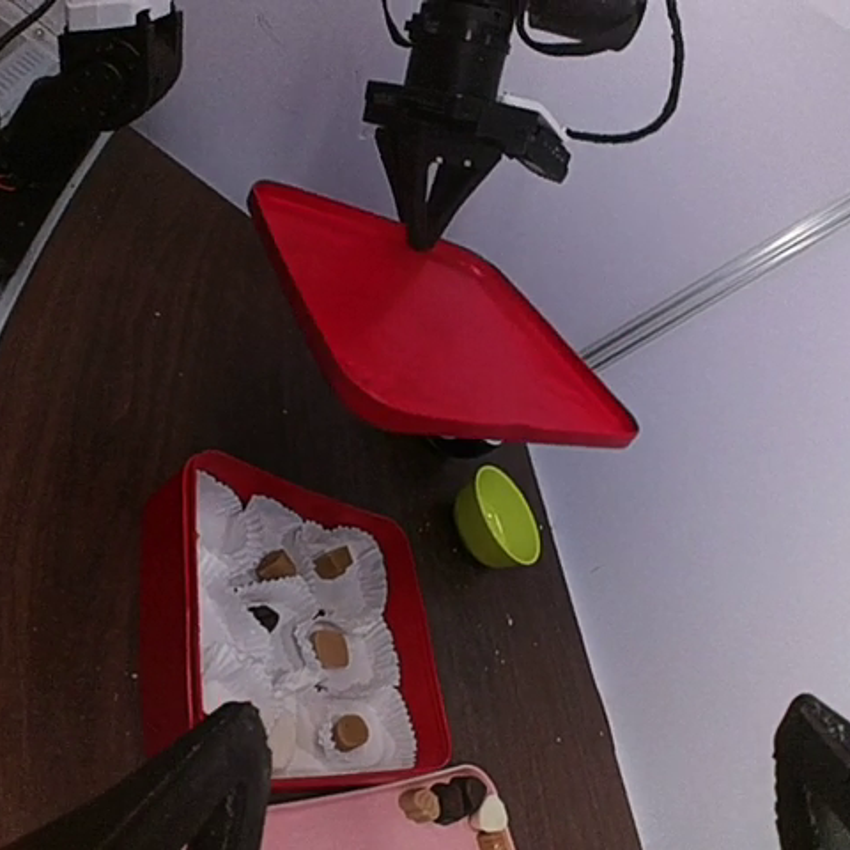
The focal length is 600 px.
Would the test x > width / 2 evaluate to true for the red box at pixel (169, 583)?
no
If the photo is cropped starting at the lower edge, would the chocolate at pixel (262, 611) be removed before the red lid at pixel (427, 344)?
yes
If the chocolate at pixel (262, 611) were pushed straight away from the red lid at pixel (427, 344), which way would it move from the camera's view, left or right?
left
Which side of the chocolate at pixel (262, 611), right or left as the camera sees it, would you poke so that it slides farther from the red lid at pixel (427, 344)?
right
